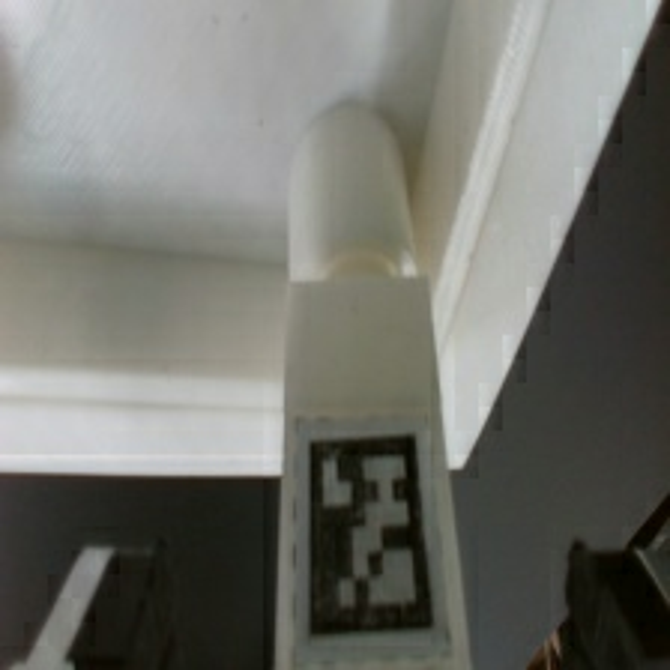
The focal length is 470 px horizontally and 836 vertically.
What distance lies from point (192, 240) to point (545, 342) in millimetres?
128

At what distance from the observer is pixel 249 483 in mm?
209

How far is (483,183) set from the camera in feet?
0.337

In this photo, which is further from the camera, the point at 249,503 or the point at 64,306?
the point at 249,503

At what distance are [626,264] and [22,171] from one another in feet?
0.610

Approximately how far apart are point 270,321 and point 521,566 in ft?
0.655

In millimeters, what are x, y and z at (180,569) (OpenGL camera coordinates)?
(-81, -69, -243)

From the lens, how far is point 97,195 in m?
0.131

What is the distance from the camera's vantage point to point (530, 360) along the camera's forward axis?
183mm

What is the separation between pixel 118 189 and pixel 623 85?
123 millimetres

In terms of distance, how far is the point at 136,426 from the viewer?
0.136 meters

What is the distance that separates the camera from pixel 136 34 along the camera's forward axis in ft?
0.363

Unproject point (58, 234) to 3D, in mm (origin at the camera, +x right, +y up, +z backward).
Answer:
(-80, 15, -136)

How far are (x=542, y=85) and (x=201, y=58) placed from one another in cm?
7.7

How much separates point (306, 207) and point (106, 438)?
0.072m

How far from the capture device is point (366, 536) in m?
0.085

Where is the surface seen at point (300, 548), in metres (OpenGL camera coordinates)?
(-0.007, -0.022, -0.084)

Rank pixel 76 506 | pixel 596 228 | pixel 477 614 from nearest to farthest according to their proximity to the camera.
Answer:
pixel 596 228 → pixel 76 506 → pixel 477 614

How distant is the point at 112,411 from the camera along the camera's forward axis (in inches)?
5.21

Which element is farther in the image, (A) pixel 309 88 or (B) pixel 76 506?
(B) pixel 76 506

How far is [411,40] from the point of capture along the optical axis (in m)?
0.116

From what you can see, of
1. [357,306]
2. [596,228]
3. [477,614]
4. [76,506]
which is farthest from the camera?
[477,614]

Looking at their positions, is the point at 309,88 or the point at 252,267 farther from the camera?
the point at 252,267
